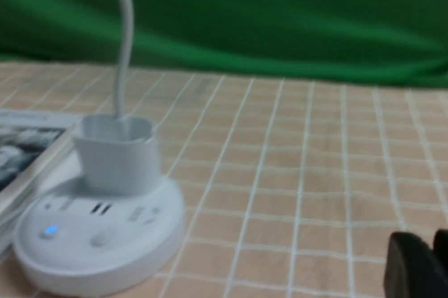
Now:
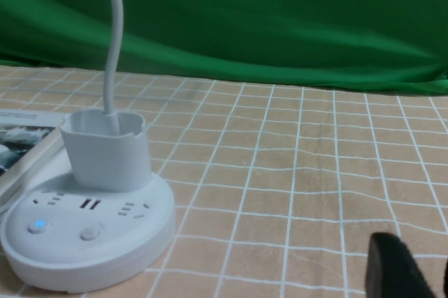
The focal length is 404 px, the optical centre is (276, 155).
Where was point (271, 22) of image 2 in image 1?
[279, 16]
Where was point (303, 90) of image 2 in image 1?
[312, 85]
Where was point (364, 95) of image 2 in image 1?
[374, 90]
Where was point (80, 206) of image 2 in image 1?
[91, 211]
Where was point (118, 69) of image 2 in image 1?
[126, 65]
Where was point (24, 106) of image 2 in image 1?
[35, 106]
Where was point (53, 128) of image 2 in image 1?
[64, 130]
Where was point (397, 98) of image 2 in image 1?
[408, 92]
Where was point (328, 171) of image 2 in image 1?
[335, 170]
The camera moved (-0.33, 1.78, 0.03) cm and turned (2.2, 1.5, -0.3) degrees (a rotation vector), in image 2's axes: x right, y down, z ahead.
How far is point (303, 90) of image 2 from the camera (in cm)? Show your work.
Match in image 1: (312, 85)
Lens distortion: small
With the camera's turn undone = (312, 85) rotated by (-2.2, -1.5, 0.3) degrees = (302, 101)
Parallax in y = 101 - 90 = 11 px
Pixels from centre = 101 - 155 = -54 px
Depth = (focal length · move down - pixels from centre · move ahead) / parallax = (404 · 1.78 - (-54) · 0.03) / 11 = (719.12 - (-1.62)) / 11 = 720.74 / 11 = 65.5 cm
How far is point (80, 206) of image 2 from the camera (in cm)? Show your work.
Match in image 1: (91, 211)
Lens distortion: small
With the camera's turn undone = (91, 211) rotated by (-2.2, -1.5, 0.3) degrees = (77, 227)
Parallax in y = 227 - 206 = 21 px
Pixels from centre = 227 - 155 = 72 px
Depth = (focal length · move down - pixels from centre · move ahead) / parallax = (404 · 1.78 - 72 · 0.03) / 21 = (719.12 - 2.16) / 21 = 716.96 / 21 = 34.1 cm
